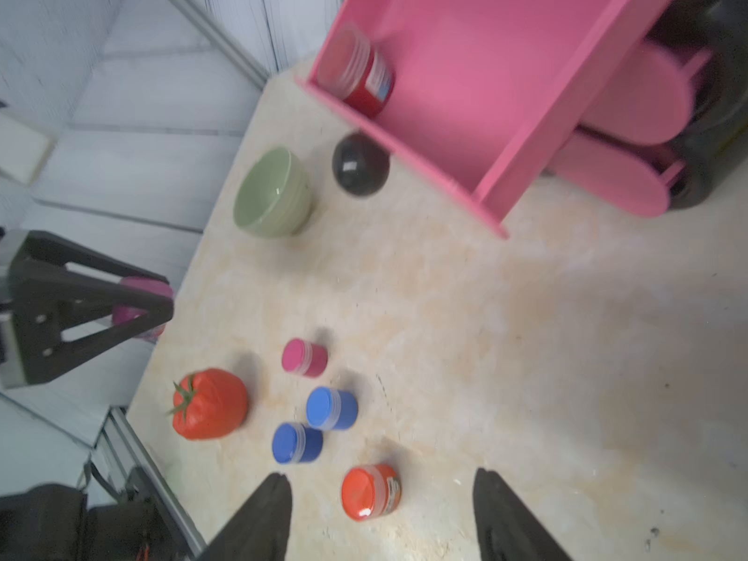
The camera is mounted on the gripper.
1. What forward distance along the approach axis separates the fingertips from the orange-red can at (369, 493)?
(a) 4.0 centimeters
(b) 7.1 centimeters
b
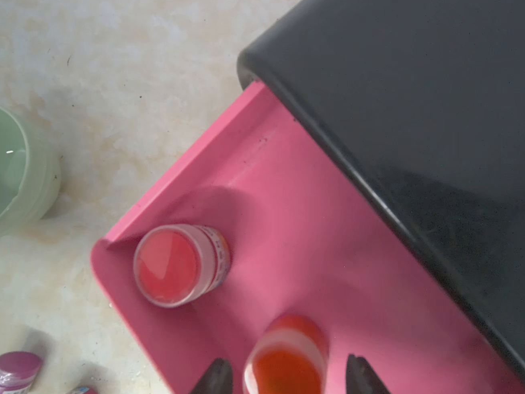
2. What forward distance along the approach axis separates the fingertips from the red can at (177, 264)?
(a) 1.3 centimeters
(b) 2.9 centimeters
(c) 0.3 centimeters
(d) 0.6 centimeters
b
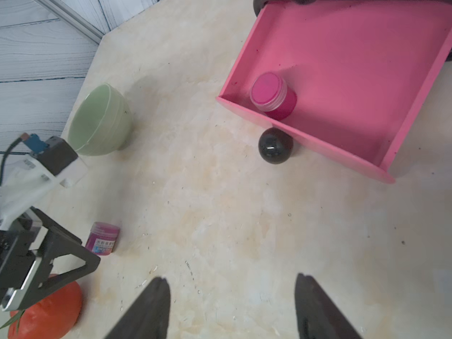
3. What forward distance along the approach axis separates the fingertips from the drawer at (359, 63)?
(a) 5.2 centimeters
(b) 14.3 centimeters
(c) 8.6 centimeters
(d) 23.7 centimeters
b
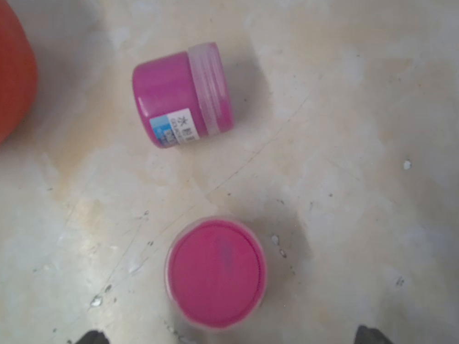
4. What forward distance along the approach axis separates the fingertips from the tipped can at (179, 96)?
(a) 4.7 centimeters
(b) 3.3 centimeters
a
